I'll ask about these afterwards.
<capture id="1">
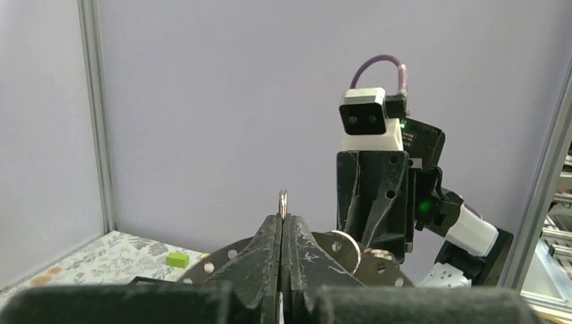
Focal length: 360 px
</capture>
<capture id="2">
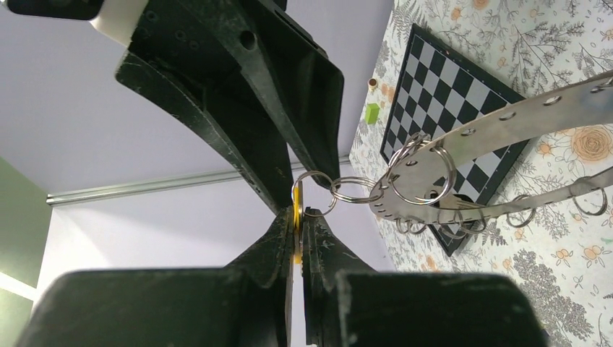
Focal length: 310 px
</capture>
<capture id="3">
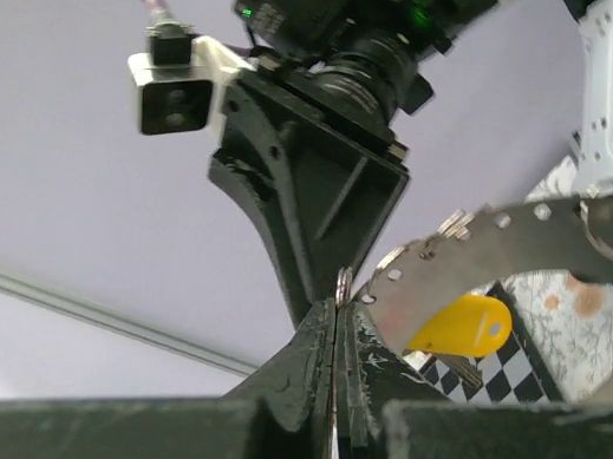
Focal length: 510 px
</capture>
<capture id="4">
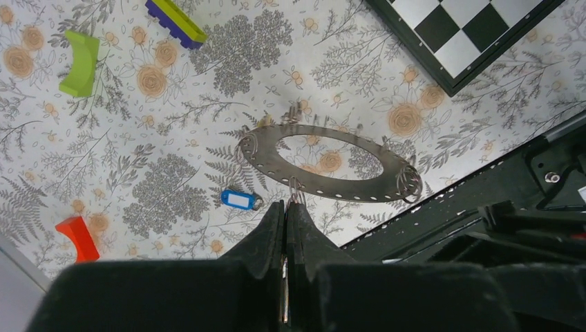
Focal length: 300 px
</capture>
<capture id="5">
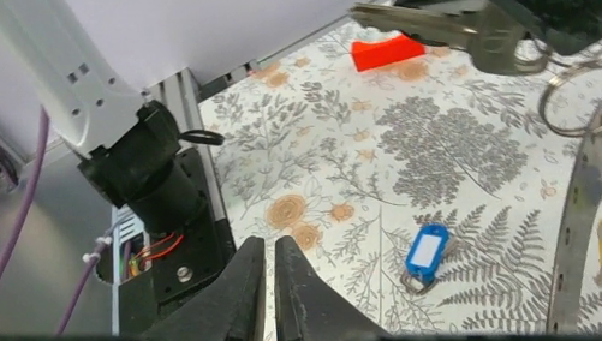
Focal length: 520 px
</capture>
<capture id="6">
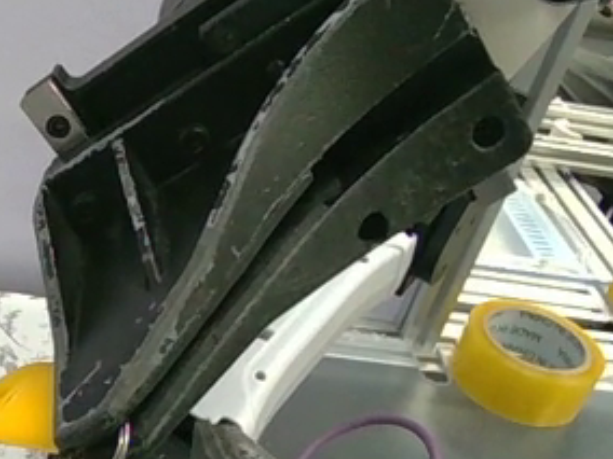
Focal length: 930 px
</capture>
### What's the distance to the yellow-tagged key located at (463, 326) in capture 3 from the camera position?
Approximately 15.4 cm.

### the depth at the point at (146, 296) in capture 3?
Approximately 98.2 cm.

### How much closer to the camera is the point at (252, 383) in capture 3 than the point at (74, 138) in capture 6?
13.6 cm.

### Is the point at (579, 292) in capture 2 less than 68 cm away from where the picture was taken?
Yes.

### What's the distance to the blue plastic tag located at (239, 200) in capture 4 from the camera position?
Approximately 41.5 cm.

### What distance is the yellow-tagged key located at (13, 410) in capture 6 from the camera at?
Approximately 18.2 cm.

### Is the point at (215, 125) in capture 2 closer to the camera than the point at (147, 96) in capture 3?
Yes.

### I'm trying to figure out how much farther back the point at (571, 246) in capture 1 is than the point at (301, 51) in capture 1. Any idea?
Approximately 33.7 cm.

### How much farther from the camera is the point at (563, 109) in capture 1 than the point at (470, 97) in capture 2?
14.0 cm.

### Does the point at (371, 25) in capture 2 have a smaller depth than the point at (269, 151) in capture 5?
No.

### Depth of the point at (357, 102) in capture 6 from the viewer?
Approximately 20.0 cm.

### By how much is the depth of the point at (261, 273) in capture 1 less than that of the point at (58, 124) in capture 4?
32.9 cm.

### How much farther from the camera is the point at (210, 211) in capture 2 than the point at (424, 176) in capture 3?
18.6 cm.

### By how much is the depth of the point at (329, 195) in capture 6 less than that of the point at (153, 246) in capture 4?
25.9 cm.

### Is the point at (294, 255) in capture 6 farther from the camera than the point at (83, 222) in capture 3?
No.

